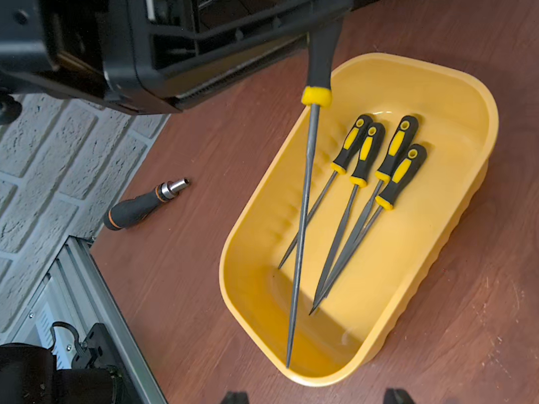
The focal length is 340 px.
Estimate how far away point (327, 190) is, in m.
0.34
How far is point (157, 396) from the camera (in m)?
0.39
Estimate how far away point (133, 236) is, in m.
0.51
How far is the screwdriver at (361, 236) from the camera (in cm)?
29.4
